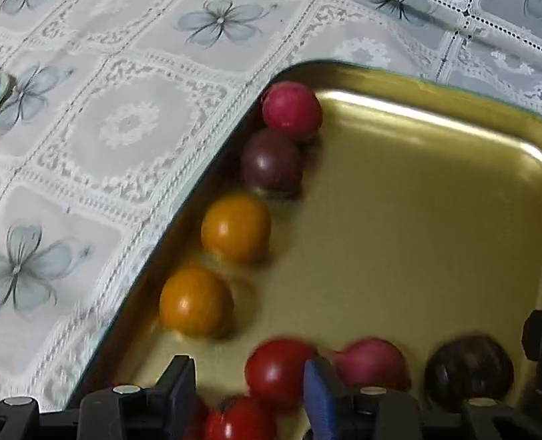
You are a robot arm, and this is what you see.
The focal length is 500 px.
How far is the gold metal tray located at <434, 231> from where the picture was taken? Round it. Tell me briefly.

It's 0.28 m away.

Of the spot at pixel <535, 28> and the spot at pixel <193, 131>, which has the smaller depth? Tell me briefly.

The spot at pixel <193, 131>, it seems.

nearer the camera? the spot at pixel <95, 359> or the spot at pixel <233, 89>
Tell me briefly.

The spot at pixel <95, 359> is the nearer one.

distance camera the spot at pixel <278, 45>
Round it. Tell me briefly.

Looks like 0.38 m.

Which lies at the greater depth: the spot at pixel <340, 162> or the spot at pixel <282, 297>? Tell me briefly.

The spot at pixel <340, 162> is the more distant one.

